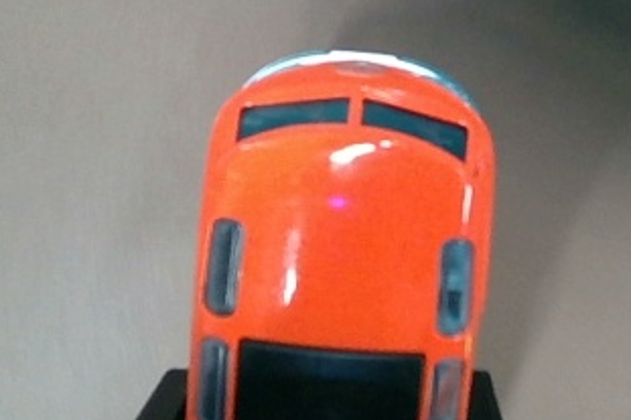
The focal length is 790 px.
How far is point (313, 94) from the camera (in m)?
0.114
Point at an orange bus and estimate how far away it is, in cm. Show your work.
Pixel: (343, 244)
Opposite edges: (192, 325), (474, 346)
Apparent size = sqrt((474 - 192)**2 + (346 - 325)**2) = 283 px
Actual size ~ 4.0 cm
Distance from the camera = focal length * actual size / apparent size = 790 * 4.0 / 283 = 11.2 cm
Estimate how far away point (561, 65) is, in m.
0.209
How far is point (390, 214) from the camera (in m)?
0.108
